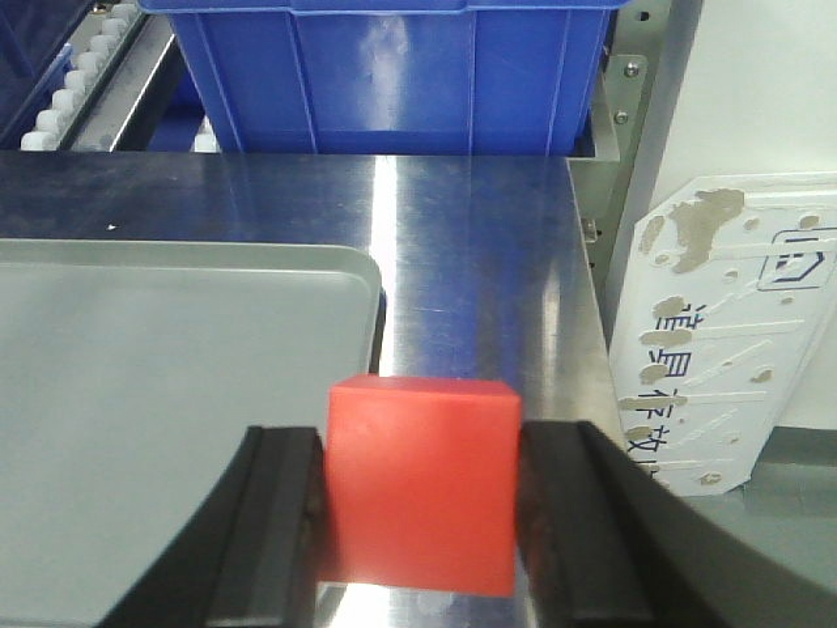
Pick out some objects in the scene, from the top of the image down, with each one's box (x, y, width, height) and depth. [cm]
- blue plastic bin: [139, 0, 487, 154]; 51.9 cm
- white panel: [609, 173, 228, 323]; 88.7 cm
- gray tray: [0, 241, 381, 384]; 37.6 cm

